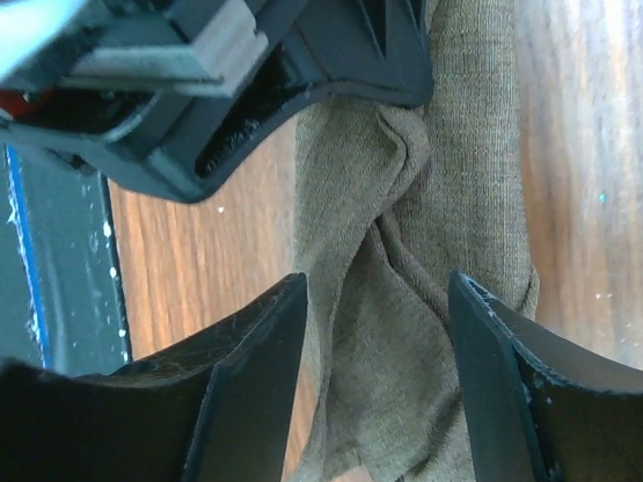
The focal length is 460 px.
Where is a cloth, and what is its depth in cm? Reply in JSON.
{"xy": [410, 195], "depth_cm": 17.3}
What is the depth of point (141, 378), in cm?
6.5
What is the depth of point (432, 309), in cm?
17.2
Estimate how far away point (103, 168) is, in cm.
6.9
